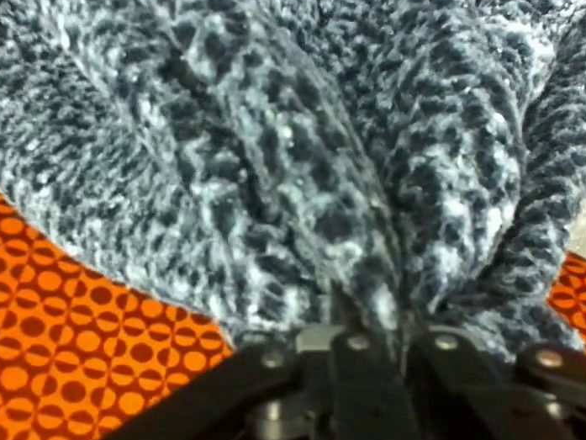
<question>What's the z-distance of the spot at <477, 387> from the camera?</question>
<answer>Maybe 10.6 centimeters.</answer>
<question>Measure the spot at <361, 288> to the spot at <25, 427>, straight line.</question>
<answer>Around 19.7 centimeters.</answer>
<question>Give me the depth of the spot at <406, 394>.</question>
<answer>It's 10.4 centimeters away.</answer>
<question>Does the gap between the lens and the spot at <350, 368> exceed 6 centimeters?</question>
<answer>yes</answer>
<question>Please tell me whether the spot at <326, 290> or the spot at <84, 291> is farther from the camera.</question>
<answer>I'd go with the spot at <84, 291>.</answer>
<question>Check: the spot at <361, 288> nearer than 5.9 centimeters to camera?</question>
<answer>no</answer>
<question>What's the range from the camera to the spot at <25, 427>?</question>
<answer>Depth: 26.5 centimeters.</answer>
